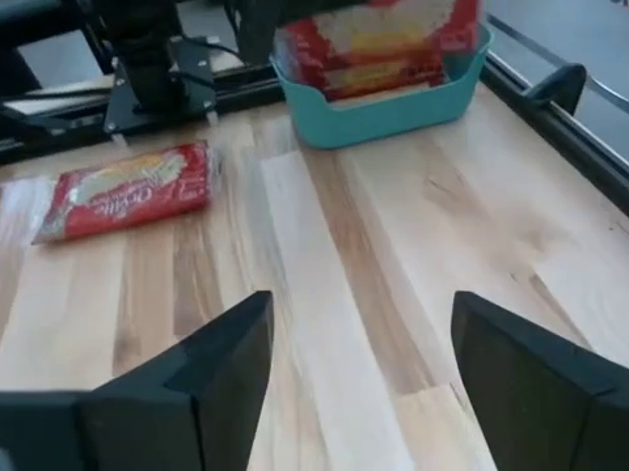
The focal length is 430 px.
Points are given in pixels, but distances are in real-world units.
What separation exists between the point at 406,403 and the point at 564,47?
8.287ft

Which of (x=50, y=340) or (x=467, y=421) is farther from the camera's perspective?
(x=50, y=340)

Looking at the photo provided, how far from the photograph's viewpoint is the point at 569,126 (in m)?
0.384

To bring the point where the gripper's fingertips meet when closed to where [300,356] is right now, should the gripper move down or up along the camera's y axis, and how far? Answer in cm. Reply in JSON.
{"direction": "down", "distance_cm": 6.1}

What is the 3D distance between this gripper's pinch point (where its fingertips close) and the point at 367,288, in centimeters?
20.5

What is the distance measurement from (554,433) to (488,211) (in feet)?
1.008

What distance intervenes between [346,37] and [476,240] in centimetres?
22.6

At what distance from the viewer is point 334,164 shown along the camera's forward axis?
41.3cm

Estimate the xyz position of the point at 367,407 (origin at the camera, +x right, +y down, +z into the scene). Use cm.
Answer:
(3.2, 10.3, 25.3)

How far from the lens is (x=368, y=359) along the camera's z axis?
10.78 inches

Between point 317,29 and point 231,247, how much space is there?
217mm

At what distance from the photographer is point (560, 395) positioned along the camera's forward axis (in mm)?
63

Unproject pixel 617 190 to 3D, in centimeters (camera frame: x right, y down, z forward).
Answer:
(24.4, -3.6, 33.3)

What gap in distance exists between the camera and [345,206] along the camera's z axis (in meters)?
0.372

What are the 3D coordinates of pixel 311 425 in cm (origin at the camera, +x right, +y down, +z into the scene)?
(-0.2, 11.3, 25.0)

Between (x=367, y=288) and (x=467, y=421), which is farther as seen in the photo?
(x=367, y=288)

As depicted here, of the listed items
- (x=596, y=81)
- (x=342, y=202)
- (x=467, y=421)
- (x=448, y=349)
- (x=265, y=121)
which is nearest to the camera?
(x=467, y=421)

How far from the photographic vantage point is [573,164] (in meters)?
0.371

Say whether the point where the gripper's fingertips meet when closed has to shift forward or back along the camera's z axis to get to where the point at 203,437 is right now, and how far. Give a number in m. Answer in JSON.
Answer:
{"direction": "back", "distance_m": 0.047}

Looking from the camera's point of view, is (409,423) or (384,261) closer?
(409,423)

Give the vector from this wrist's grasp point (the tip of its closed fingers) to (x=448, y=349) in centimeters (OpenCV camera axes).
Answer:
(7.3, 5.5, 16.2)

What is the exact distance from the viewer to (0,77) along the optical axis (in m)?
0.731

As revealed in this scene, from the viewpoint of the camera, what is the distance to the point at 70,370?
296mm

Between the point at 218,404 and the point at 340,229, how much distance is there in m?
0.291

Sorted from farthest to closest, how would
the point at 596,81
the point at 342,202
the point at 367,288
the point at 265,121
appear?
the point at 596,81
the point at 265,121
the point at 342,202
the point at 367,288

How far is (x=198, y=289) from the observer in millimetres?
330

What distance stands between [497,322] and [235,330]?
0.169 feet
